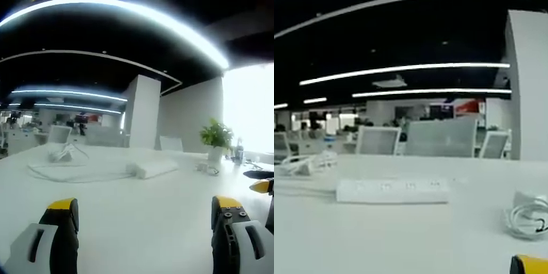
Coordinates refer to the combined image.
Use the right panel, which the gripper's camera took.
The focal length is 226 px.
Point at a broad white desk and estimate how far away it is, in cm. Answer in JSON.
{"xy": [395, 270], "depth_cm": 18.8}
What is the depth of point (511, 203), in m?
0.353
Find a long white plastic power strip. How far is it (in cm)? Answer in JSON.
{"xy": [392, 190], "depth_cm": 37.1}
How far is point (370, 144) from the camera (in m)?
2.025
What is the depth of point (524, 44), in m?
2.005
